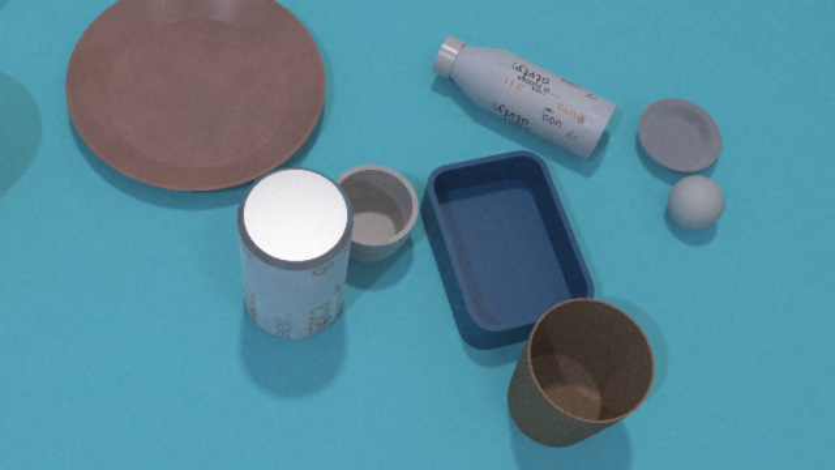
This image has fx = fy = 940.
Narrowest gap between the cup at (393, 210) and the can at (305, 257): 0.6 centimeters
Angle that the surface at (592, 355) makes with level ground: 85 deg
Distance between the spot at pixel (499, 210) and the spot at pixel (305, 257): 20.6 centimeters
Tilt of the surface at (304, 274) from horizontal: 88 deg
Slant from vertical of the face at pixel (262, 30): 60 deg
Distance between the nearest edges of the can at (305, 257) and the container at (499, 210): 6.9 centimeters
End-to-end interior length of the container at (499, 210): 11.7 centimeters
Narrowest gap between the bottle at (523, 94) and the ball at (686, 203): 6.4 centimeters
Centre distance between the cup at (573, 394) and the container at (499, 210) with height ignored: 10.8 centimeters
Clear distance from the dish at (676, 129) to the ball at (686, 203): 0.8 centimeters
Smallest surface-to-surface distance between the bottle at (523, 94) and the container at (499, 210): 3.0 centimeters
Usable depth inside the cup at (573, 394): 8.3 centimeters
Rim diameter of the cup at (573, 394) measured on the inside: 7.4 centimeters
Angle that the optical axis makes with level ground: 63 deg
